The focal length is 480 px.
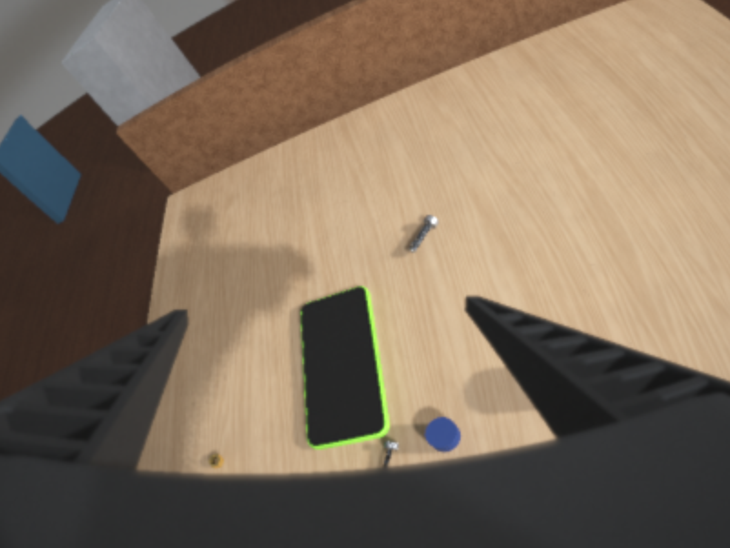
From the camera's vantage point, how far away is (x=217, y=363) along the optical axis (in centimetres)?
49.6

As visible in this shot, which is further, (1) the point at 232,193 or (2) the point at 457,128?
(1) the point at 232,193

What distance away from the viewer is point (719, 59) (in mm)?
440

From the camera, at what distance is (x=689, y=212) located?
380 mm

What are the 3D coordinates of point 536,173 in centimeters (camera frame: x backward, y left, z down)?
(-47.3, -18.3, -10.0)

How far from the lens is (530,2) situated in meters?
0.580

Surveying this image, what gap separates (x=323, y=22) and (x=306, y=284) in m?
0.346

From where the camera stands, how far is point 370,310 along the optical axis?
1.496ft

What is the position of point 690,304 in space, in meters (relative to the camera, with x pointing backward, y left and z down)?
(-0.342, -0.278, 0.035)

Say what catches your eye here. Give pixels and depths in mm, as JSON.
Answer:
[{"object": "bolt", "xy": [423, 232], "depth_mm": 477}, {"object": "cap", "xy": [443, 434], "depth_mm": 355}, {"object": "phone", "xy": [343, 370], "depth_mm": 431}]

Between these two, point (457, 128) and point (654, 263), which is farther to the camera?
point (457, 128)

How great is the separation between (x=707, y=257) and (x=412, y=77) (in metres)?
0.474

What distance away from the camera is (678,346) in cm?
33.1

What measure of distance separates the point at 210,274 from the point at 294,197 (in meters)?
0.145

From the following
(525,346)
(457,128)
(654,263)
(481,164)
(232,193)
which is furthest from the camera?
(232,193)

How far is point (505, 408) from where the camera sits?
0.367m

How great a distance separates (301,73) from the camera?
620 millimetres

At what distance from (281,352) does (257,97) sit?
0.378 meters
